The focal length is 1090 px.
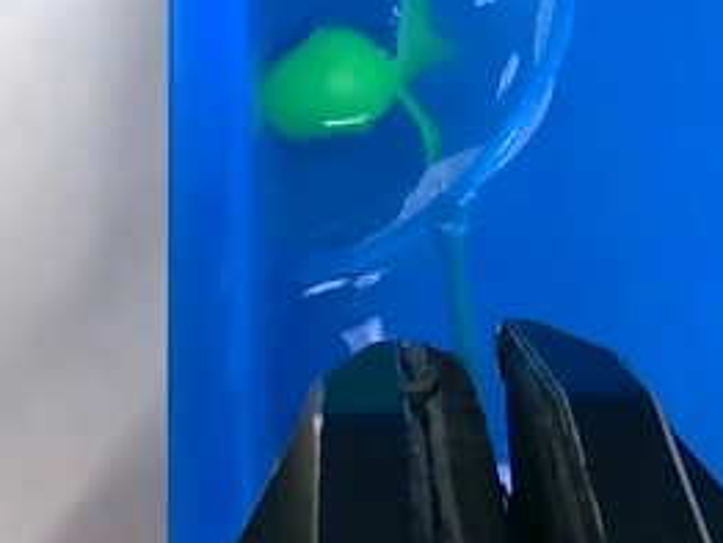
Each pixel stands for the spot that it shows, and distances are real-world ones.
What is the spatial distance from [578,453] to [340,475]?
1.5 cm

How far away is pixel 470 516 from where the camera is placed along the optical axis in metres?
0.069

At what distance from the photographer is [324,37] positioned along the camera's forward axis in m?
0.196

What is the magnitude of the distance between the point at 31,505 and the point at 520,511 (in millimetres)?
146

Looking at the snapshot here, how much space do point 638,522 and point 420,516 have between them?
13 millimetres

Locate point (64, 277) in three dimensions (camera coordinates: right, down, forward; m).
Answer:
(-0.055, 0.001, 0.203)

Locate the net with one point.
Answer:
[467,78]

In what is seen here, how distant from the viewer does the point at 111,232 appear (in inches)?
8.04

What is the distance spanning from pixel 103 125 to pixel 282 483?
152mm

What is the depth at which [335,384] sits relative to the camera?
78 millimetres

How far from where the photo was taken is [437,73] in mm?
194

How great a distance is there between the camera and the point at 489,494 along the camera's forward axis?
0.071 meters

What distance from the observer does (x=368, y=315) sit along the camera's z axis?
7.71 inches

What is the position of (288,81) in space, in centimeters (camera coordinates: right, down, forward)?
(-1.3, -3.5, 19.7)

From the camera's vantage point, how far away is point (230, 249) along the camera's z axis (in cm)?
13.8
